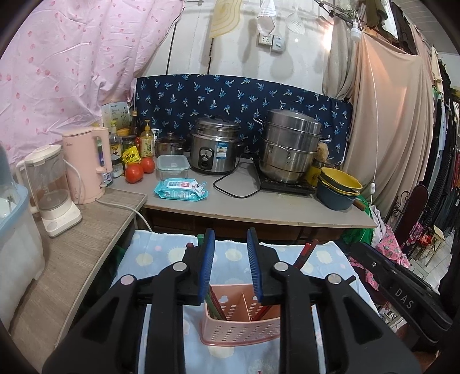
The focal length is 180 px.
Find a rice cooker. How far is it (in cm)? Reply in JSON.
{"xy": [214, 137], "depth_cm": 79.7}
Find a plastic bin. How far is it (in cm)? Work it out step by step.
Position in the image: (170, 165)
Endpoints: (156, 167), (190, 167)
Apparent span = 190 − 156 = 34 px
Physical span ≈ 15.0 cm
Depth = focal length × physical span / apparent span = 180 × 15.0 / 34 = 79.4 cm
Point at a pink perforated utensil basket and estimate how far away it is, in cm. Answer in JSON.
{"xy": [238, 303], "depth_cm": 24.8}
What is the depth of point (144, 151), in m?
0.89
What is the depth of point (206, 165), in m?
0.83
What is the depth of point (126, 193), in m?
0.57
